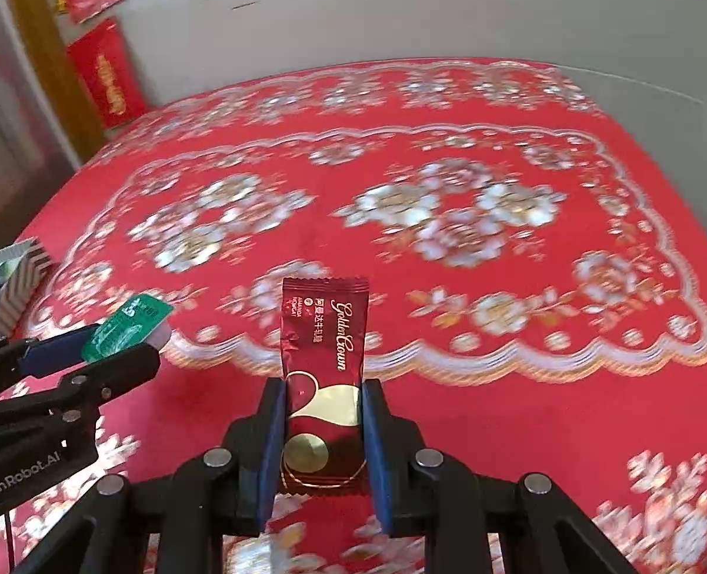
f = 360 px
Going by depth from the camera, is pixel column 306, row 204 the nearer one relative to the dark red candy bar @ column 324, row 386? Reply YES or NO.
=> NO
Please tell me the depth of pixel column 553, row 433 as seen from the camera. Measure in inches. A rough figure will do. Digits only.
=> 5
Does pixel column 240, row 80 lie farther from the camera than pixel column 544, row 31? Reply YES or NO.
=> YES
